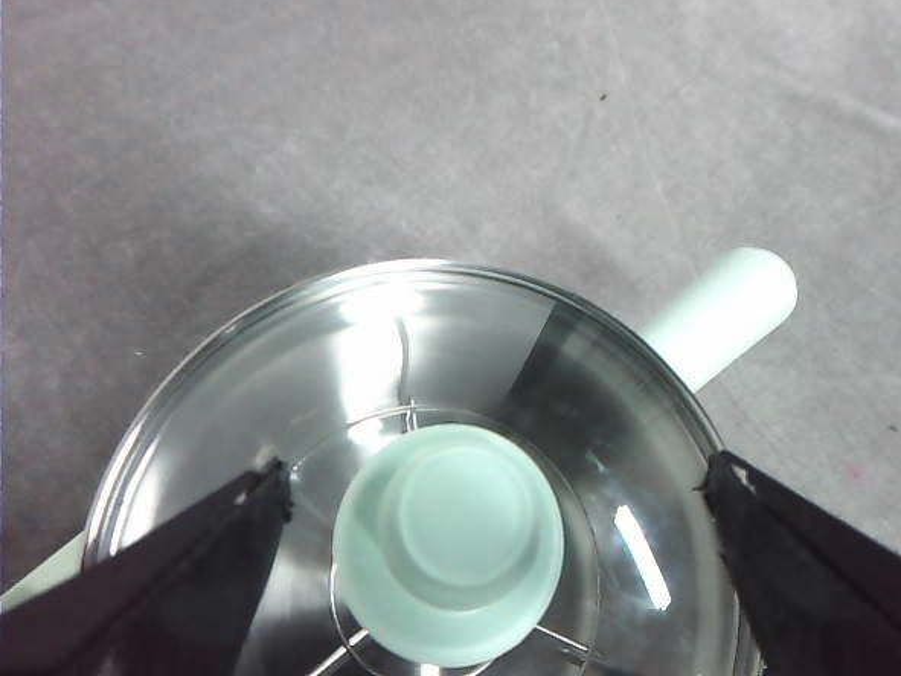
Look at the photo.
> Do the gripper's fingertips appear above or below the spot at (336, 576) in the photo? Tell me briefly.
In the photo, the gripper's fingertips are above the spot at (336, 576).
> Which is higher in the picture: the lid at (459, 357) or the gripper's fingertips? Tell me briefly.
In the picture, the lid at (459, 357) appears higher than the gripper's fingertips.
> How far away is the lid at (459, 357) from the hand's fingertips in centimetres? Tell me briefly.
That's about 9.0 centimeters.
